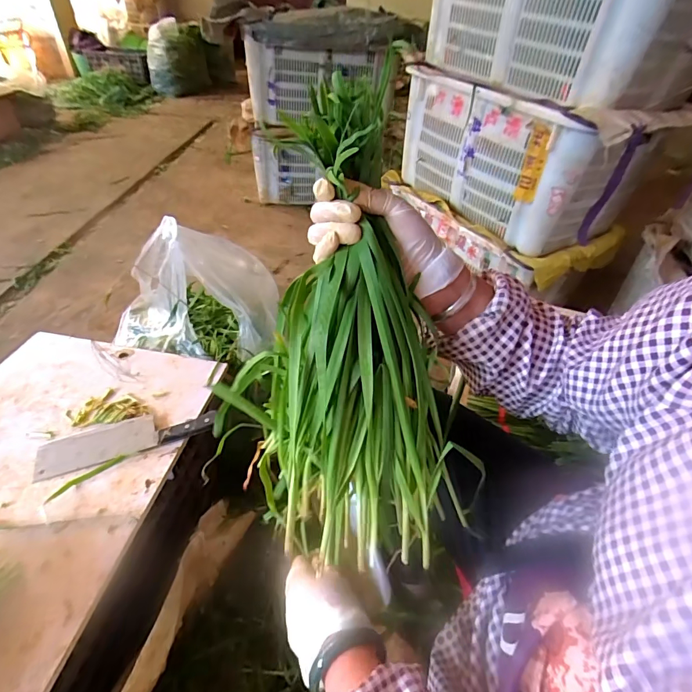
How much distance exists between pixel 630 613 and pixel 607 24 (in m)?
1.105

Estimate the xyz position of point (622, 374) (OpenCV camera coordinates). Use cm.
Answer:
(20.9, 2.1, 30.7)

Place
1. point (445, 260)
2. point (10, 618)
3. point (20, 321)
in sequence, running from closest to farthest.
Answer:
point (445, 260)
point (10, 618)
point (20, 321)

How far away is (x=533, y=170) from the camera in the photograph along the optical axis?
1.067 metres

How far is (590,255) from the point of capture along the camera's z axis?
1255 mm

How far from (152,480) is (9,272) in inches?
58.09

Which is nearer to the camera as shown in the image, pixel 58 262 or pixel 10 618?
pixel 10 618

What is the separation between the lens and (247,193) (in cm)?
248.5

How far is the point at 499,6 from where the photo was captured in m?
1.217

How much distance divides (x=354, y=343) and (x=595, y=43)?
39.14 inches

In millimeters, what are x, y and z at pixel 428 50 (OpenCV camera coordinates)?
(263, -941, 1295)

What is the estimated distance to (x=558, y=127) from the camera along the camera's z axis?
969mm

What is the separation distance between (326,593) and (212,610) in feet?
1.541

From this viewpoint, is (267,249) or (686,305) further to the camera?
(267,249)

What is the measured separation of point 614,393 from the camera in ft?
1.039

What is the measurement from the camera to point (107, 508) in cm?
58.1

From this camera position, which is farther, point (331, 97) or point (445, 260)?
point (445, 260)

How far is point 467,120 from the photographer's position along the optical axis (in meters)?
1.182

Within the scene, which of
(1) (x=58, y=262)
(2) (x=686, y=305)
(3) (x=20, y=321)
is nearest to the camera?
(2) (x=686, y=305)

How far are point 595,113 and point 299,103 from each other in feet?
5.168

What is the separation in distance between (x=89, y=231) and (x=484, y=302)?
2154 mm

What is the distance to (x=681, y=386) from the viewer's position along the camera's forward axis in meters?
0.246

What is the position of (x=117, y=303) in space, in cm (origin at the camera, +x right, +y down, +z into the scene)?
(-83.9, -15.5, 149.5)
